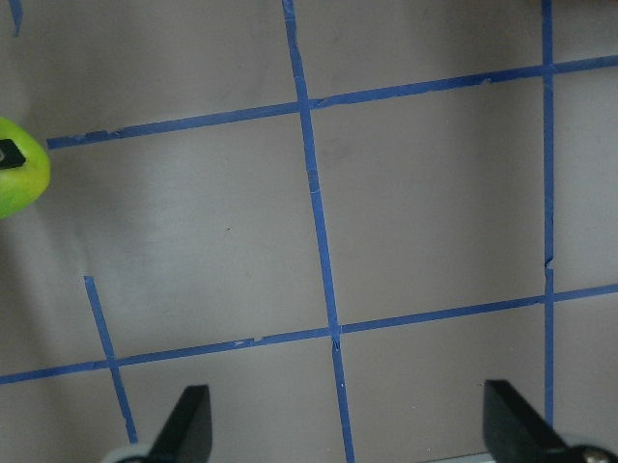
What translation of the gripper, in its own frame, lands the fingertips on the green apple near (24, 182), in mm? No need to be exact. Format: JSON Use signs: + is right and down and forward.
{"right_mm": -247, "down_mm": -74, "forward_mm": 215}

